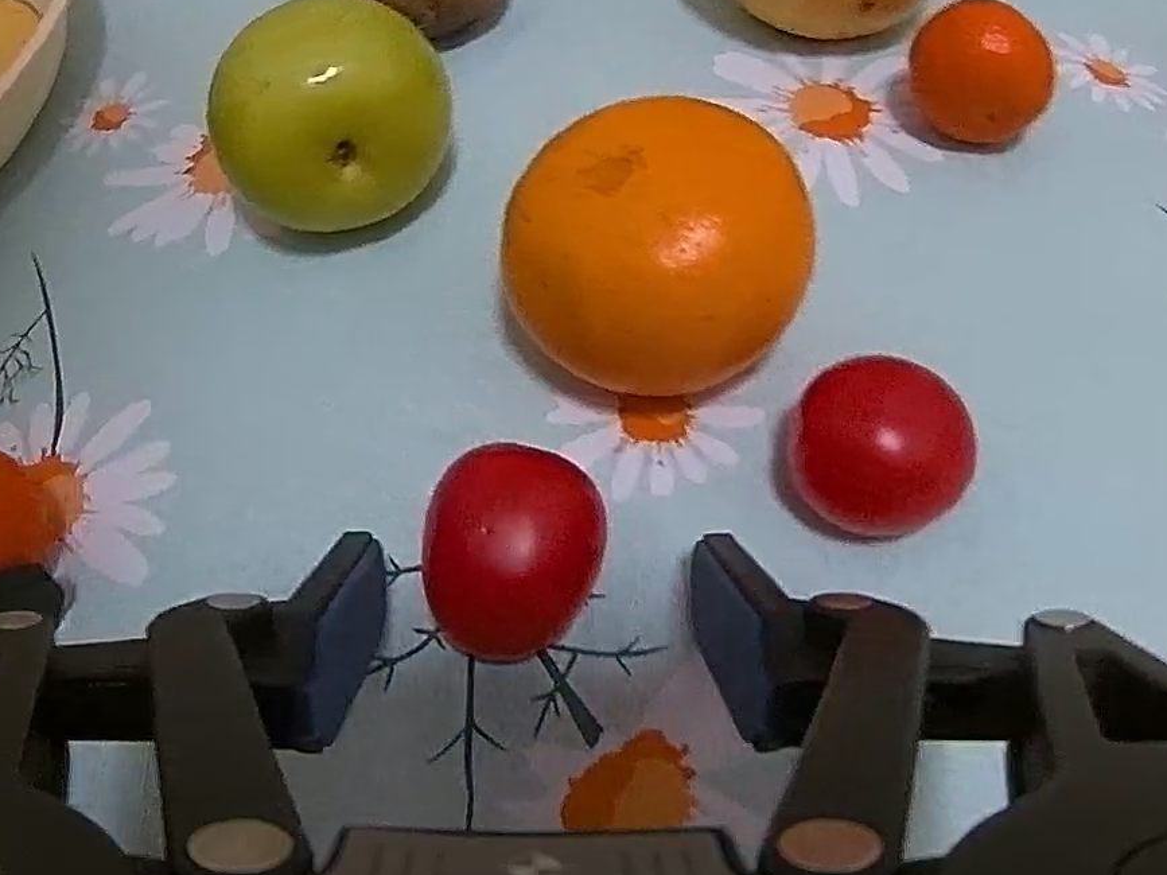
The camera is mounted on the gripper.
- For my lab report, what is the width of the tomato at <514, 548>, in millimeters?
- 30 mm.
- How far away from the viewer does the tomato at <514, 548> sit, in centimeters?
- 16 cm.
